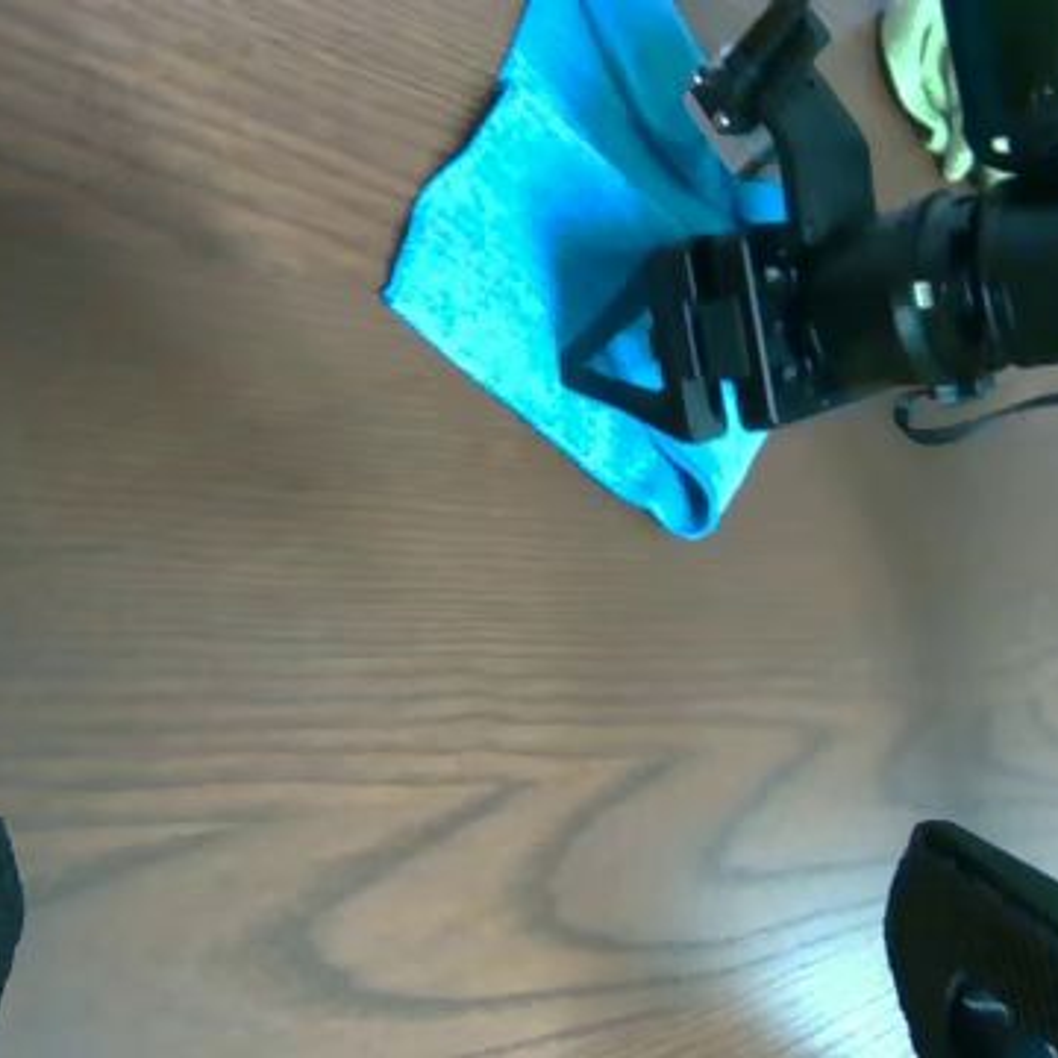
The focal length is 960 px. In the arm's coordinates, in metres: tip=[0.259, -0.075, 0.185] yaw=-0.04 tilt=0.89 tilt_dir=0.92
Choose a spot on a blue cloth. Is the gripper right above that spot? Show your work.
Blue cloth: at (586, 180)
Where the gripper would land: (9, 797)
Gap right in the image ≈ 0.203 m
Gap up in the image ≈ 0.255 m
Image right, in the arm's axes = (cos(yaw), sin(yaw)) = (cos(-0.04), sin(-0.04)) = (0.999, -0.040)
Image up, in the arm's axes = (-sin(yaw), cos(yaw)) = (0.040, 0.999)
Move = gap right * image right + gap up * image up = 0.203 * (0.999, -0.040) + 0.255 * (0.040, 0.999) = (0.213, 0.247) m
Target = tip + move = (0.259, -0.075) + (0.213, 0.247) = (0.472, 0.172) m
Length of the move = sqrt(0.213^2 + 0.247^2) = 0.326 m
Lined up (within 0.02 m)? 0.326 >= 0.02, so no
